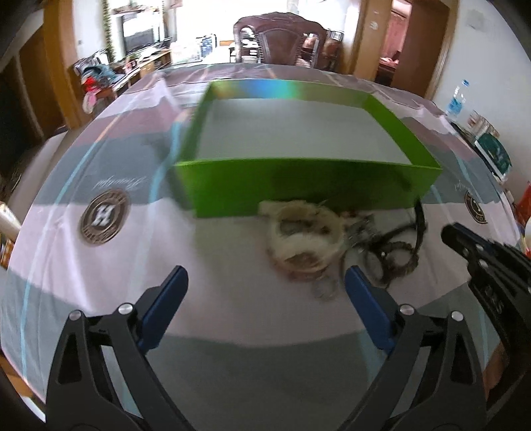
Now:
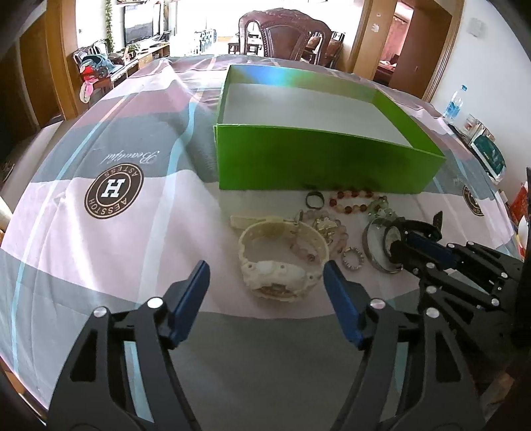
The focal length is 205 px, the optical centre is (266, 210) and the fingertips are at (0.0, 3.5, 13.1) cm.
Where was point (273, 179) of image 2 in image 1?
[248, 205]
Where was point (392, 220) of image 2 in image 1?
[376, 241]
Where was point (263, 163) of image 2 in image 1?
[236, 191]
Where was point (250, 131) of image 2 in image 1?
[217, 165]
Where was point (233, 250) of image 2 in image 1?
[206, 279]
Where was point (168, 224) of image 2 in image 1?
[149, 253]
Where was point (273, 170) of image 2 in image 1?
[248, 196]
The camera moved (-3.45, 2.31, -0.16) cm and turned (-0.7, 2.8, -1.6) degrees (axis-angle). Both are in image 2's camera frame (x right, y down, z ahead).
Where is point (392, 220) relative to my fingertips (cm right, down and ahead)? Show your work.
Same point in image 1: (376, 241)
Lens distortion: too large to triangulate
Depth: about 18.9 cm
Right of the camera: about 13.5 cm
Down from the camera: about 1.1 cm
Offset = (right, down, depth) - fingertips = (13.5, 1.1, 18.9) - (0.0, 3.5, 13.1) = (13.5, -2.4, 5.8) cm
If I closed now, would that point be between the fingertips? no
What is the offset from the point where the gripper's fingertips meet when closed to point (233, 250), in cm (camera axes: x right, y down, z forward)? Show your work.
Same point in image 1: (206, 279)
Lens distortion: too large to triangulate
Depth: about 16.1 cm
Right of the camera = (x - centre x) * depth / focal length = (233 - 266) * 16.1 / 205 = -2.6 cm
Down from the camera = (y - centre y) * depth / focal length = (250 - 210) * 16.1 / 205 = 3.1 cm
Offset = (right, down, depth) - fingertips = (-2.6, 3.1, 16.1) - (0.0, 3.5, 13.1) = (-2.6, -0.4, 3.0) cm
If I closed now, would that point be between the fingertips? no
